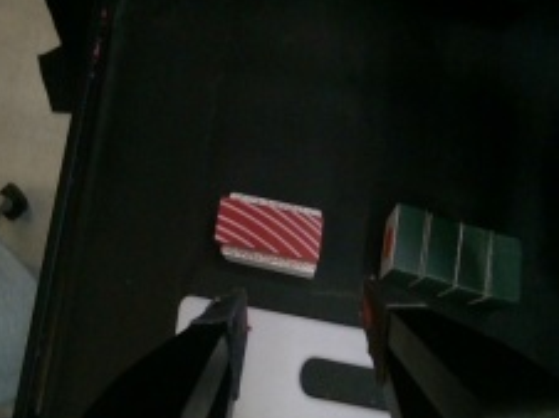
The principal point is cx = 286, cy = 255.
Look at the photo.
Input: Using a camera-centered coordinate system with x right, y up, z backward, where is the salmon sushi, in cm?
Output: (-1.0, 1.3, -28.3)
